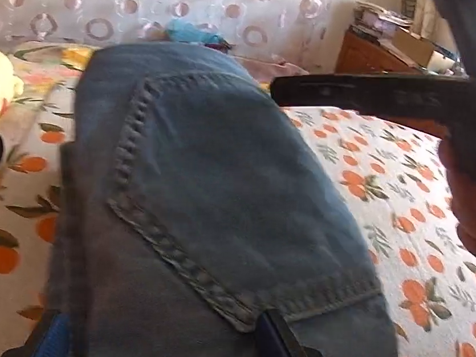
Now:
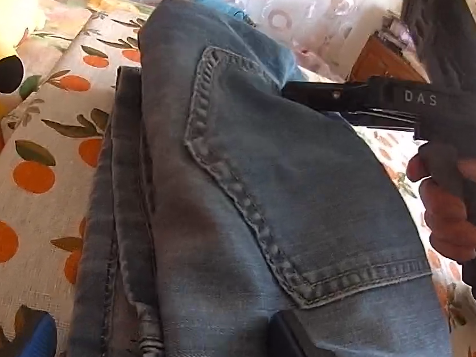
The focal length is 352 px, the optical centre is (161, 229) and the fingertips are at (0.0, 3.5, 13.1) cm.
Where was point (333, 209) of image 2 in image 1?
[266, 237]
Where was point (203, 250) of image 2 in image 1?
[126, 298]
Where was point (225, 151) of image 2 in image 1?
[145, 200]
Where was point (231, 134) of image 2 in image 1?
[154, 181]
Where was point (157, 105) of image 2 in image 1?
[86, 167]
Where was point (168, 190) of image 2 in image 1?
[96, 248]
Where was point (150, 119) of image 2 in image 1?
[80, 183]
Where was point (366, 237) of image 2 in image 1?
[304, 263]
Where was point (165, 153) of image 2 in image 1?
[93, 213]
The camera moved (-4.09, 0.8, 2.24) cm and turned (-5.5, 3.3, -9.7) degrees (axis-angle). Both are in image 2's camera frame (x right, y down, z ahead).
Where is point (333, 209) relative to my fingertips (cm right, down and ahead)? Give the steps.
Match in image 1: (266, 237)
Lens distortion: too large to triangulate
Depth ≈ 14.3 cm
Right of the camera ≈ 7.7 cm
Down from the camera ≈ -0.9 cm
Offset = (right, down, depth) - fingertips = (7.7, -0.9, 14.3) - (0.0, 3.5, 13.1) = (7.7, -4.4, 1.2) cm
Between the fingers? no
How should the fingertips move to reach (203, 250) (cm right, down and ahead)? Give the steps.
Match in image 1: (126, 298)
Lens distortion: small
Without the rotation = (126, 298) rotated by (5.5, -3.3, 9.7) degrees = (98, 256)
Disparity in x = 98 - 203 = -105 px
Pixels from centre = 98 - 161 = -63 px
Depth = (focal length · move right - pixels from centre · move ahead) / disparity = (352 · (-4.09) - (-63) · 2.24) / (-105) = (-1439.68 - (-141.12)) / (-105) = -1298.56 / (-105) = 12.4 cm
Right of the camera = (x - centre x) · depth / focal length = (203 - 161) · 12.4 / 352 = 1.5 cm
Down from the camera = (y - centre y) · depth / focal length = (250 - 229) · 12.4 / 352 = 0.7 cm
Offset = (right, down, depth) - fingertips = (1.5, 0.7, 12.4) - (0.0, 3.5, 13.1) = (1.5, -2.8, -0.7) cm
Between the fingers? no
